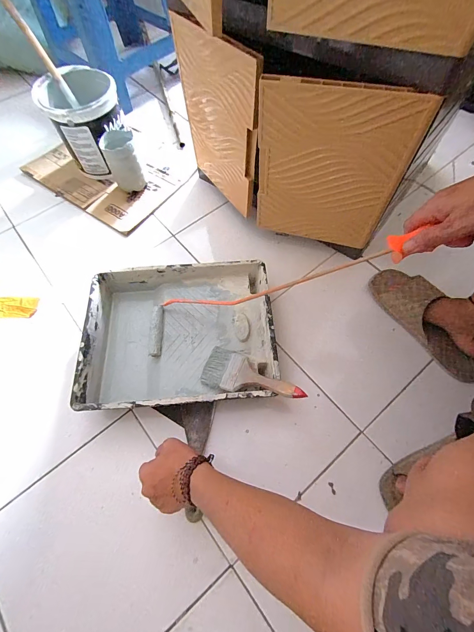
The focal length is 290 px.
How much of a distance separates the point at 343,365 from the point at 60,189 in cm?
91.9

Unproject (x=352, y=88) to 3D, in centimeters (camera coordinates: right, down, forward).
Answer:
(15.4, -30.3, 39.1)

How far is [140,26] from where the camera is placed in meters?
1.047

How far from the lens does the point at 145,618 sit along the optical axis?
1.379 ft

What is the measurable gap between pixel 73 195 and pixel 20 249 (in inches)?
7.72

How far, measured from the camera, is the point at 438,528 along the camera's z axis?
0.195 metres

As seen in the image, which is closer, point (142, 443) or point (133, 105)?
point (142, 443)

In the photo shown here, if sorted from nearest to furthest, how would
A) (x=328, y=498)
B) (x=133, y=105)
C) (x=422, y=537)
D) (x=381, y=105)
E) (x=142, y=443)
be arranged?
(x=422, y=537), (x=381, y=105), (x=328, y=498), (x=142, y=443), (x=133, y=105)

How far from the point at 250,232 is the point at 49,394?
556 millimetres

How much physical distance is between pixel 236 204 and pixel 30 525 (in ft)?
2.363

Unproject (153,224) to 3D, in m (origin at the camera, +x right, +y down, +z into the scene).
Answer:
(-0.209, -0.229, 0.738)

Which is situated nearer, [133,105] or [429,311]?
[429,311]

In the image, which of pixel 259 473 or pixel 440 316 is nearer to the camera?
pixel 259 473

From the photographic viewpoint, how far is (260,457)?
506 mm

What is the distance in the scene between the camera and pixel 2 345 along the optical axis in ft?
2.029

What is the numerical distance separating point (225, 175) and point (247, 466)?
0.597 m

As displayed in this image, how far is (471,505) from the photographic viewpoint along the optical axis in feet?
0.665

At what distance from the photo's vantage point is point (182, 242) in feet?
2.386

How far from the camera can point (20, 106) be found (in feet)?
3.237

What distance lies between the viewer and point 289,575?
8.19 inches

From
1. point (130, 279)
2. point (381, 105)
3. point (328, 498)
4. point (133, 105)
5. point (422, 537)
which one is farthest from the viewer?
point (133, 105)

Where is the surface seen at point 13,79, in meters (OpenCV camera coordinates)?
(-0.809, -0.855, 1.063)

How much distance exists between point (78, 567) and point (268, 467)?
0.324 metres
